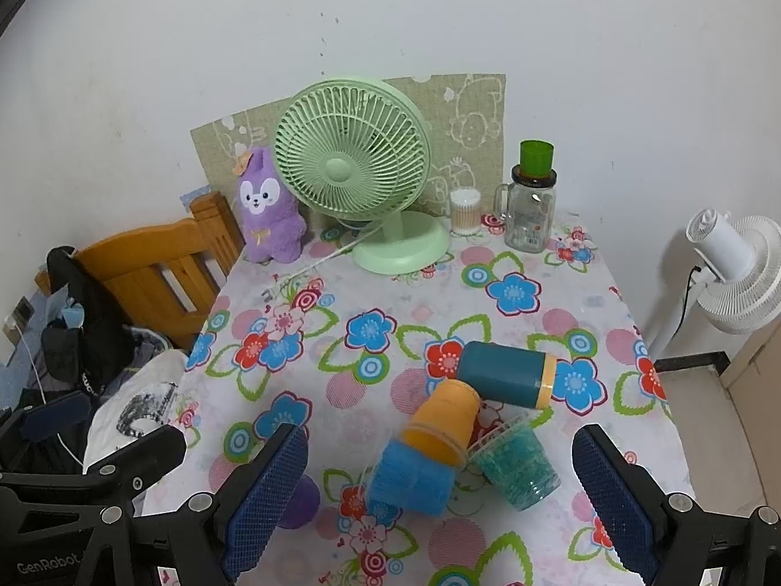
To touch the green lid and then the white fan at (736, 263), should the gripper travel to the left or right?
1) left 2) right
2)
A crop window is centered on the white fan at (736, 263). To re-center it on the orange cup, which way should it slide, right or left?
1) left 2) right
1)
Were the two exactly the same model, which would appear tinier in this gripper's view, the orange cup or the white fan at (736, 263)?
1) the white fan 2) the orange cup
1)
If the arm reached for the image centre instead of the green lid, which way would it need to shift to reach the green lid, left or right?
1) left 2) right
2)
To focus on the orange cup instead of the white fan at (736, 263), should a photographer set the lens farther or nearer?
1) nearer 2) farther
1)
Scanning the photo from top to bottom, do you reach the green desk fan at (350, 144) before the orange cup?
1) no 2) yes
2)
